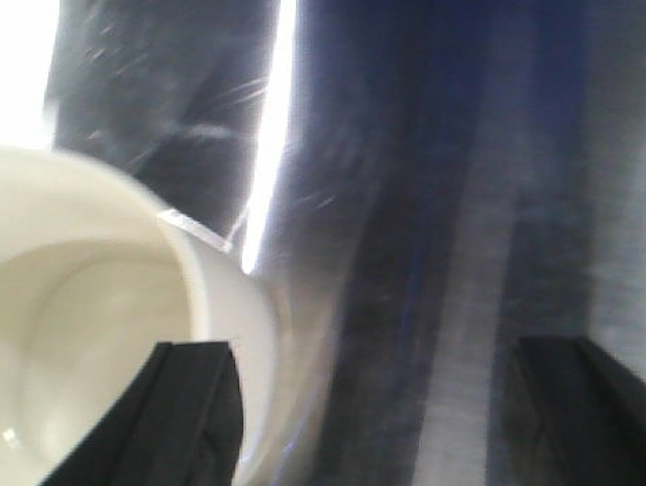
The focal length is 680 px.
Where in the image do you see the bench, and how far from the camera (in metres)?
(469, 103), 0.288 metres

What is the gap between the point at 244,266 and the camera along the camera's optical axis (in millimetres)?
289

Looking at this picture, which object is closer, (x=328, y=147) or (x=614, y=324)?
(x=614, y=324)

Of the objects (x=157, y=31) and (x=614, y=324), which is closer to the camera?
(x=614, y=324)

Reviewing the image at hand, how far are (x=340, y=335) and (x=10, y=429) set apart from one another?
0.446 feet

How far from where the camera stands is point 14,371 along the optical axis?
11.44 inches

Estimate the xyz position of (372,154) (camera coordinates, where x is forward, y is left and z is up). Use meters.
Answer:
(0.289, -0.021, 0.038)

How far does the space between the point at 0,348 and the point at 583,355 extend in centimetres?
25.3

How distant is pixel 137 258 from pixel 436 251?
0.125m

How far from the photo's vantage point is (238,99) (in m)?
0.302

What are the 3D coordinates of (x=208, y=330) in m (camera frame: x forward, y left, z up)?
(0.136, 0.022, -0.017)

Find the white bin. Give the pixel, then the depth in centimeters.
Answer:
(42, 351), 29.4 centimeters

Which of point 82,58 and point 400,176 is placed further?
point 82,58

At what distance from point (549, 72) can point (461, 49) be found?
0.039 m

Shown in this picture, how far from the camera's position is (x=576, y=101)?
0.927 ft

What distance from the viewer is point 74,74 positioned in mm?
315

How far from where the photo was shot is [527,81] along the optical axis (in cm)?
28.7

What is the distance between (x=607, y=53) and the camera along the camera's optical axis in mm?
285

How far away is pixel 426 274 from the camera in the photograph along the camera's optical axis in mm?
277
